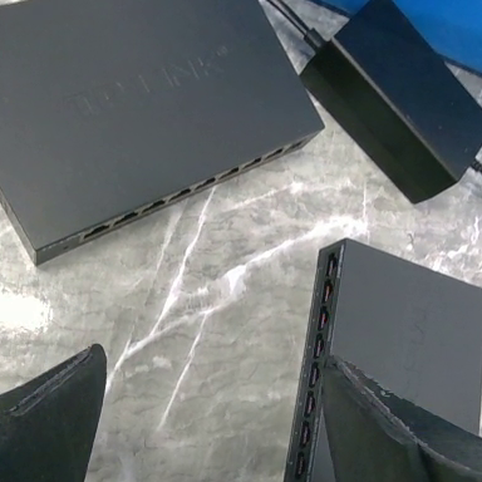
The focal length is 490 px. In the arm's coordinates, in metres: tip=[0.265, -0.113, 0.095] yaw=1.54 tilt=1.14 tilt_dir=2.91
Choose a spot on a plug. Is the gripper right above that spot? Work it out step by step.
Plug: at (377, 75)
Where the gripper would land: (145, 378)
Gap right in the picture: about 0.105 m
Gap up in the picture: about 0.160 m
Picture right, in the arm's axes = (cos(yaw), sin(yaw)) = (cos(1.54), sin(1.54)) = (0.031, 1.000)
Picture up, in the arm's axes = (-sin(yaw), cos(yaw)) = (-1.000, 0.031)
Move = gap right * picture right + gap up * picture up = 0.105 * (0.031, 1.000) + 0.160 * (-1.000, 0.031) = (-0.157, 0.110) m
Goal = tip + move = (0.265, -0.113) + (-0.157, 0.110) = (0.108, -0.003) m
Distance to move = sqrt((-0.157)^2 + 0.110^2) = 0.192 m
Lined up (within 0.02 m)? 0.192 >= 0.02, so no
